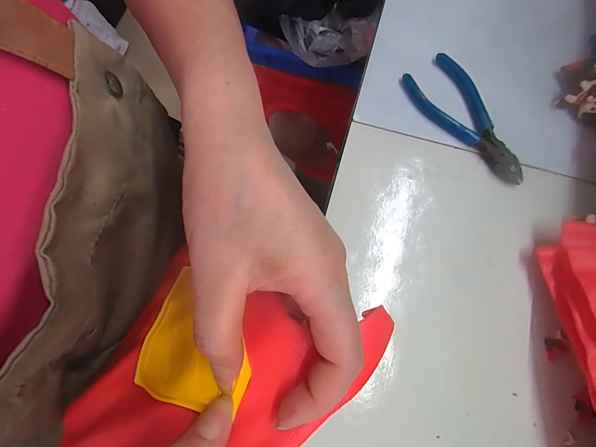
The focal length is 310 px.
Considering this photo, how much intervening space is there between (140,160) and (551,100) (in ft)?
1.101

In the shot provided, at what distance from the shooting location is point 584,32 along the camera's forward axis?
0.292 meters

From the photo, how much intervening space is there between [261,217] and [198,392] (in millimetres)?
101

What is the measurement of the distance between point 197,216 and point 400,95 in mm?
223

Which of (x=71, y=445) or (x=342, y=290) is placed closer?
(x=342, y=290)

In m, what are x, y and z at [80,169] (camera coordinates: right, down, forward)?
(-0.096, -0.024, 0.137)

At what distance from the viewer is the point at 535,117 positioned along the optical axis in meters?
0.271

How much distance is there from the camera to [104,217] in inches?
6.56

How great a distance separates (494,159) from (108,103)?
0.272 m

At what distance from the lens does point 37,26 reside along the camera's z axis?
0.413 feet

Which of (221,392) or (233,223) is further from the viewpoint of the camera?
(221,392)

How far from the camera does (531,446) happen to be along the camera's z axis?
0.675 feet

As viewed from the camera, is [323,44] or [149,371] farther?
[323,44]

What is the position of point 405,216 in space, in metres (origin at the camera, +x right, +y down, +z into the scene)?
(0.085, -0.005, 0.246)

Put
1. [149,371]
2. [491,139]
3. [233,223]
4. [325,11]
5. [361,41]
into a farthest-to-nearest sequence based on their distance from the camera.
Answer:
1. [325,11]
2. [361,41]
3. [491,139]
4. [149,371]
5. [233,223]

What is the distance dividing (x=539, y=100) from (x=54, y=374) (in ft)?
1.360

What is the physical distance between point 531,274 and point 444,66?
0.188 meters

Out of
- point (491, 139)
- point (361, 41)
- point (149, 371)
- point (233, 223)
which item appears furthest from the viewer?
point (361, 41)

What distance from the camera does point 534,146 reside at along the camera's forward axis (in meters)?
0.263

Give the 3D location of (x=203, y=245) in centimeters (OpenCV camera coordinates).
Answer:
(-3.9, 0.9, 12.9)

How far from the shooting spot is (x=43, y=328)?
12.0 cm

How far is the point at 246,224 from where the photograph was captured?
0.124 m

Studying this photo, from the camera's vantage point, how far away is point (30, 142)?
132mm
